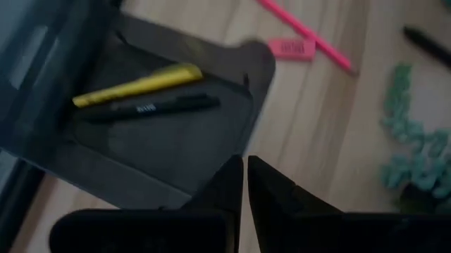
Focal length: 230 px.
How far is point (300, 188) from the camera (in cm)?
7.3
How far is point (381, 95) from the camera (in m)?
0.221
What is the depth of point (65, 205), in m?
0.229
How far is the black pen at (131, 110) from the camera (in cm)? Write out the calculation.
Real span ~ 14.6 cm
Edges: (81, 117), (218, 99)
Span in the image = sqrt((218 - 81)**2 + (117 - 99)**2) = 138 px
Distance = focal length * real span / span in the image = 230 * 14.6 / 138 = 24.3 cm
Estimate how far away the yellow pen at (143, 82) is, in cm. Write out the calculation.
Real span ~ 13.7 cm
Edges: (72, 100), (199, 69)
Span in the image = sqrt((199 - 72)**2 + (100 - 69)**2) = 131 px
Distance = focal length * real span / span in the image = 230 * 13.7 / 131 = 24.1 cm
